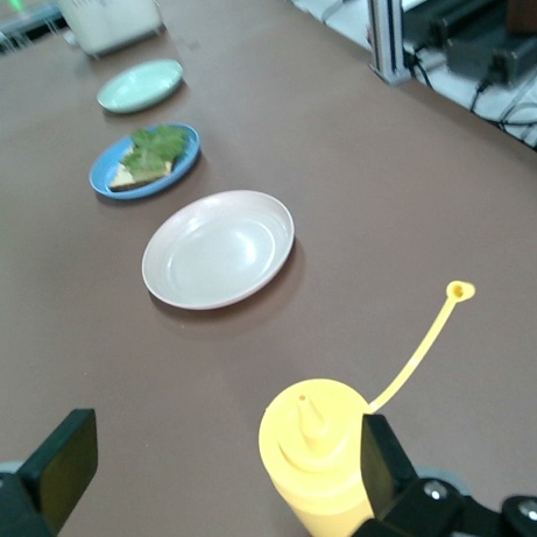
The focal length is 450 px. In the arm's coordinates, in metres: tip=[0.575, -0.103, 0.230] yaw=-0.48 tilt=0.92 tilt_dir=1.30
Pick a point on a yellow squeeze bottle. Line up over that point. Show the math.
Yellow squeeze bottle: at (310, 426)
Going straight down, the gripper lands at: (280, 487)
Gap right in the image: about 0.020 m
Gap up in the image: about 0.020 m
Image right, in the arm's axes = (cos(yaw), sin(yaw)) = (cos(-0.48), sin(-0.48)) = (0.887, -0.462)
Image up, in the arm's axes = (-sin(yaw), cos(yaw)) = (0.462, 0.887)
Move = gap right * image right + gap up * image up = 0.020 * (0.887, -0.462) + 0.020 * (0.462, 0.887) = (0.027, 0.009) m
Goal = tip + move = (0.575, -0.103) + (0.027, 0.009) = (0.602, -0.094) m
Length of the move = sqrt(0.027^2 + 0.009^2) = 0.028 m
Lined up before the move (within 0.02 m)? 0.028 >= 0.02, so no
